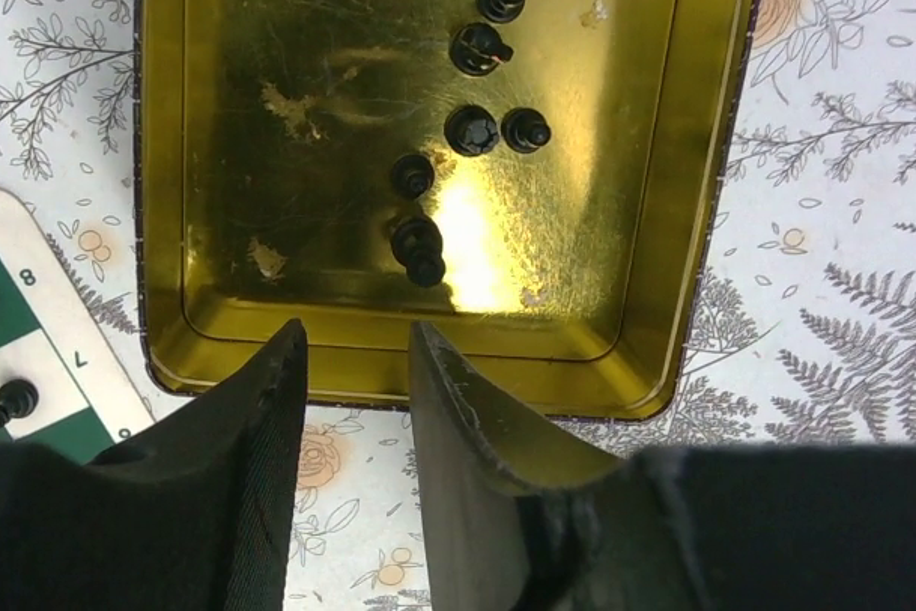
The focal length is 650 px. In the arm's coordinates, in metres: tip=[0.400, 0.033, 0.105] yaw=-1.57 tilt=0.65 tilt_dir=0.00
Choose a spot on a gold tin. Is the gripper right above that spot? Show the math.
Gold tin: pixel (172, 190)
Where the gripper would land: (363, 248)
Offset right in the image ≈ -0.063 m
Offset up in the image ≈ 0.025 m
Image right, in the arm's axes = (cos(yaw), sin(yaw)) = (cos(-1.57), sin(-1.57)) = (0.001, -1.000)
Image up, in the arm's axes = (-sin(yaw), cos(yaw)) = (1.000, 0.001)
Move = offset right · image right + offset up · image up = -0.063 · (0.001, -1.000) + 0.025 · (1.000, 0.001) = (0.025, 0.063) m
Target = tip + move = (0.400, 0.033) + (0.025, 0.063) = (0.425, 0.096) m
Length of the move = √(0.025² + 0.063²) = 0.068 m
Lined up (within 0.02 m)? 0.068 ≥ 0.02, so no
